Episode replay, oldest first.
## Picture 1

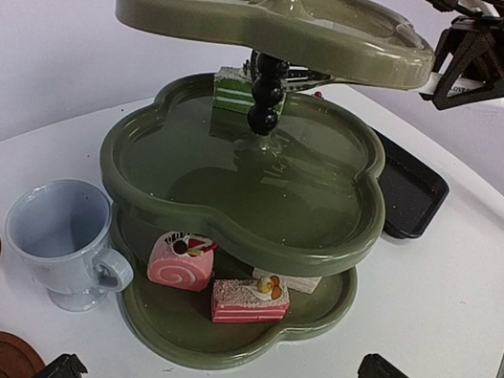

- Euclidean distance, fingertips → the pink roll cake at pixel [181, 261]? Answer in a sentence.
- The gap from the gripper tips to the pink roll cake at pixel [181, 261] is around 7.3 inches.
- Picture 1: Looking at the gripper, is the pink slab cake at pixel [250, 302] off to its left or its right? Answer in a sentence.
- The pink slab cake at pixel [250, 302] lies to the gripper's right.
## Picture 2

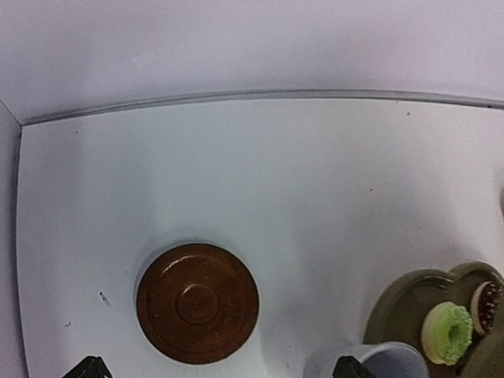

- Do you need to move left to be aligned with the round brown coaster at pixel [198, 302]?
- Yep
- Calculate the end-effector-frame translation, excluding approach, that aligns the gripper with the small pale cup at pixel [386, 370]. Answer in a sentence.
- For a straight-on approach to the small pale cup at pixel [386, 370], shift the end effector 5.4 inches to the right and 5.1 inches down.
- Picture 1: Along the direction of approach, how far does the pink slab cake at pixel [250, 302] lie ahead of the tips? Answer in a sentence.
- Looking down the gripper's axis, the fingertips are behind the pink slab cake at pixel [250, 302] by 5.8 inches.
